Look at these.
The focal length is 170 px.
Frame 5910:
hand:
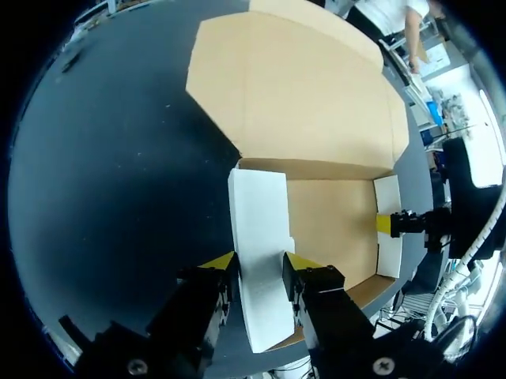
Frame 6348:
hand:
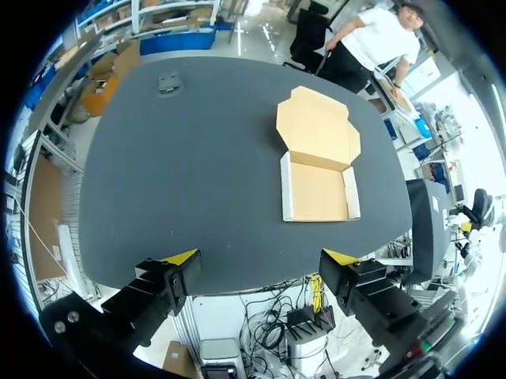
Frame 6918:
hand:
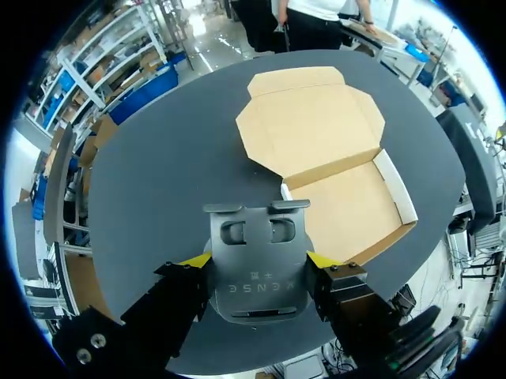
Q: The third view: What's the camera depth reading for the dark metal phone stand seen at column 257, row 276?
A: Maybe 9.8 cm.
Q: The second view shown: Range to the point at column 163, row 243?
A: Approximately 26.6 cm.
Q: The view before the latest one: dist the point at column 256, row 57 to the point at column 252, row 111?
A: My estimate is 194.6 cm.
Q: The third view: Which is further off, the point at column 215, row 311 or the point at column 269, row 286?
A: The point at column 215, row 311 is the farther one.
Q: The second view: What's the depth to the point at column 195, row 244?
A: Roughly 28.5 cm from the viewpoint.
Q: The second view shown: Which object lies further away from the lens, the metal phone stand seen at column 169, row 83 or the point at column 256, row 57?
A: I'd go with the point at column 256, row 57.
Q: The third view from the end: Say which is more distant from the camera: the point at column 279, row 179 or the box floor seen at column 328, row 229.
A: The box floor seen at column 328, row 229 lies farther out.
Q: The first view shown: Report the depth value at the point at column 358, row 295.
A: Around 14.5 cm.
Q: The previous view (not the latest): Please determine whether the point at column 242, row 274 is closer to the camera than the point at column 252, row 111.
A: Yep.
